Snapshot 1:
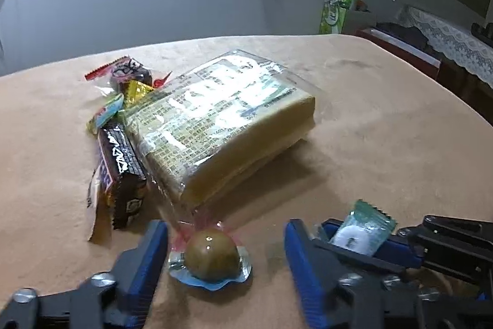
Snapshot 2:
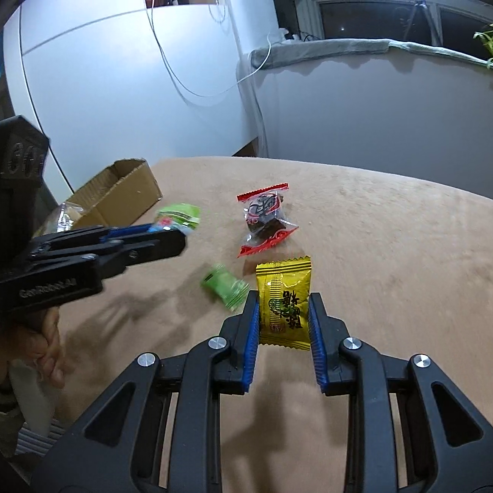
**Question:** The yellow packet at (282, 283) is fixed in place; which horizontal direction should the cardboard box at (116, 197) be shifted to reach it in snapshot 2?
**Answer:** Right.

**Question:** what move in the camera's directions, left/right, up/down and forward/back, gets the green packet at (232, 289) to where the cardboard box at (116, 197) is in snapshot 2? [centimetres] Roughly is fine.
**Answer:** Left 18 cm; up 10 cm; forward 7 cm.

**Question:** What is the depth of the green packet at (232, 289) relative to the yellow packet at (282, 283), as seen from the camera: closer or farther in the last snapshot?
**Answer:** Farther.

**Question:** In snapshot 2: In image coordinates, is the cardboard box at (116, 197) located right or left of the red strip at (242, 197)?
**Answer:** Left.

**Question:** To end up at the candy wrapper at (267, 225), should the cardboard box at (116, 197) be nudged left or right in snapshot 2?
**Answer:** Right.

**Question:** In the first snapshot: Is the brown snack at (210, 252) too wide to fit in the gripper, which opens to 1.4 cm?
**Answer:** Yes.

